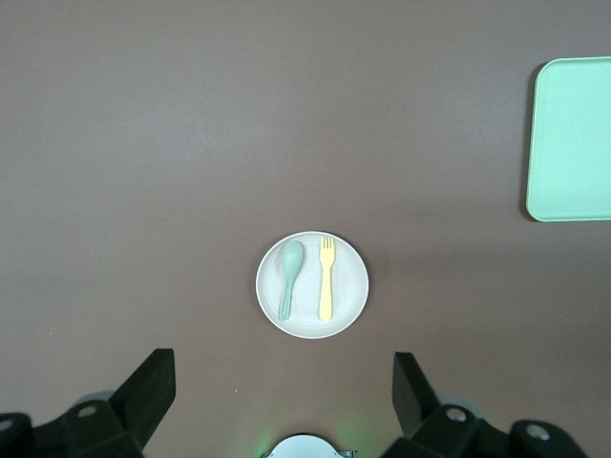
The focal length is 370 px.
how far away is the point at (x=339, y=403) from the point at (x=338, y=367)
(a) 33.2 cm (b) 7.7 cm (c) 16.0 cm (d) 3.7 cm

(b) 7.7 cm

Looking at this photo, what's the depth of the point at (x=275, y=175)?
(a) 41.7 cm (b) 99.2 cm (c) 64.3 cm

(c) 64.3 cm

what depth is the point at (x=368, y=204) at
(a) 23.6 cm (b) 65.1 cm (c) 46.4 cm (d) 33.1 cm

(b) 65.1 cm

